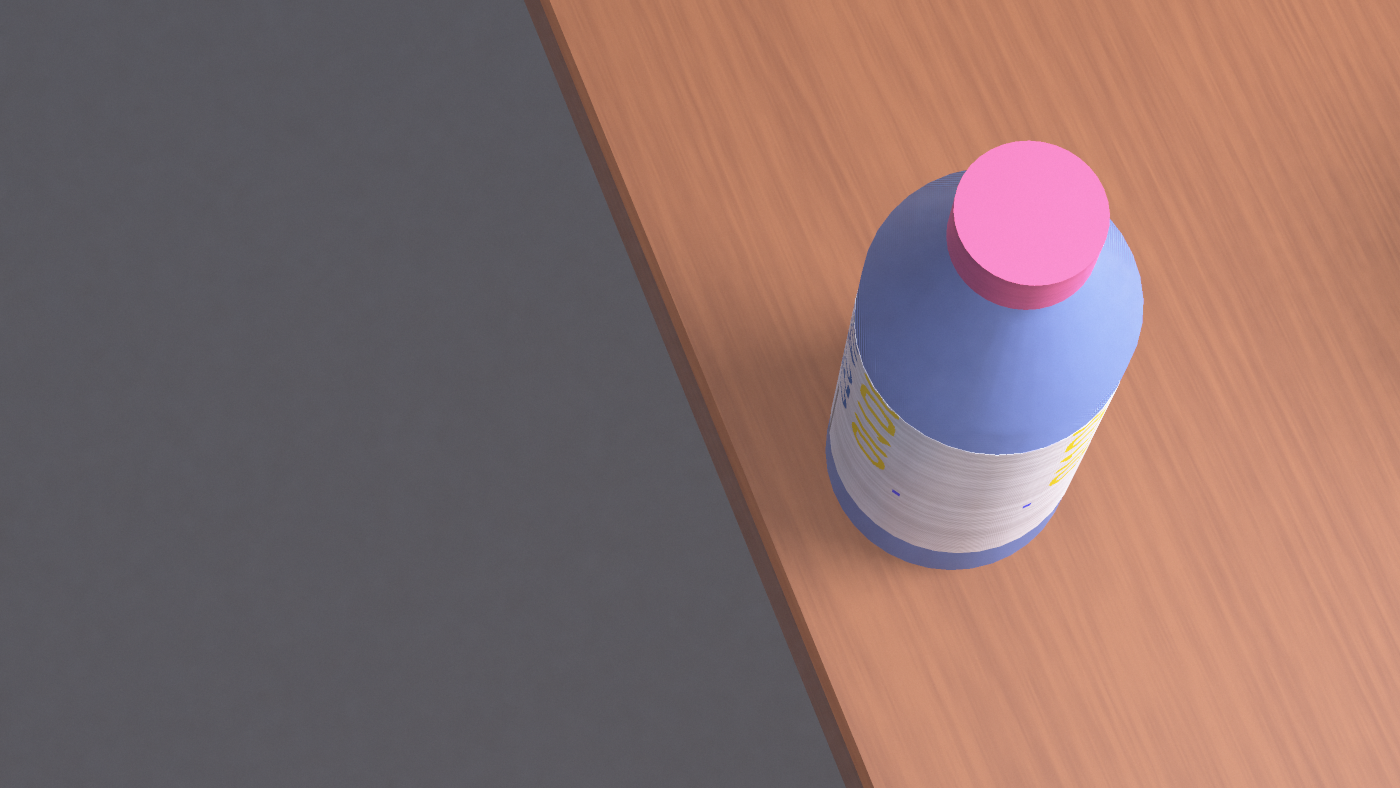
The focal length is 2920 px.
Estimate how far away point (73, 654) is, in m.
1.473
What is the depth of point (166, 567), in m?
1.489
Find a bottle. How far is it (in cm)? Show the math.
Pixel: (981, 357)
Opposite edges: (856, 295), (1105, 411)
Size in pixels = √((1105 − 856)² + (411 − 295)²) = 275 px
Real size ≈ 5.7 cm
Depth = focal length × real size ÷ size in pixels = 2920 × 5.7 ÷ 275 = 60.5 cm
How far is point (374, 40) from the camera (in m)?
1.588
